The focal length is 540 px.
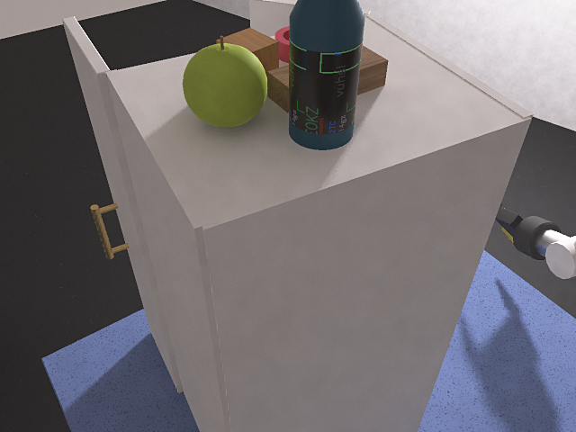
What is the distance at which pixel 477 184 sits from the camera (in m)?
0.484

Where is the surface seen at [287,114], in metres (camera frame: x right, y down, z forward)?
(0.000, -0.087, 0.462)

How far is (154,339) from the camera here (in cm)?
99.5

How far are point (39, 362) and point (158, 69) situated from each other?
1.771 m

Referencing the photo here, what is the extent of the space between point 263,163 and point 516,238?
738mm

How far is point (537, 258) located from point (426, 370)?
0.408 meters

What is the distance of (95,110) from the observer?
0.611m

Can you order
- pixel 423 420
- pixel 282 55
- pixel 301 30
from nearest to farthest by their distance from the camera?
pixel 301 30
pixel 282 55
pixel 423 420

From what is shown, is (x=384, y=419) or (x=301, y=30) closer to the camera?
(x=301, y=30)

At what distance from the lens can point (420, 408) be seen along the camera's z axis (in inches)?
31.06

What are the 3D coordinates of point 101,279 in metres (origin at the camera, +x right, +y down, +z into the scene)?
(-0.780, 0.265, 2.250)

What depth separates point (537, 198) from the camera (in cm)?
264.8

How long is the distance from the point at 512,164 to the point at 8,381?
6.405 ft

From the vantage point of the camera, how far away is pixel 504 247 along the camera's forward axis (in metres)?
2.398

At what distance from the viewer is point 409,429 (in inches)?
32.50

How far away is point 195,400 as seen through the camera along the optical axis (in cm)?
76.0

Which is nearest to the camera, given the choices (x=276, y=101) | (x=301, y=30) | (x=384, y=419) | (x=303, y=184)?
(x=301, y=30)

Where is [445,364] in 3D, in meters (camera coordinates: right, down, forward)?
(0.281, 0.267, 0.964)

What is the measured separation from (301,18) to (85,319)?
78.03 inches

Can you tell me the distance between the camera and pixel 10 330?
6.755 feet

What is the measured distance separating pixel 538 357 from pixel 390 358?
1.614 feet

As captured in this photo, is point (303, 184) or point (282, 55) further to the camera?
point (282, 55)
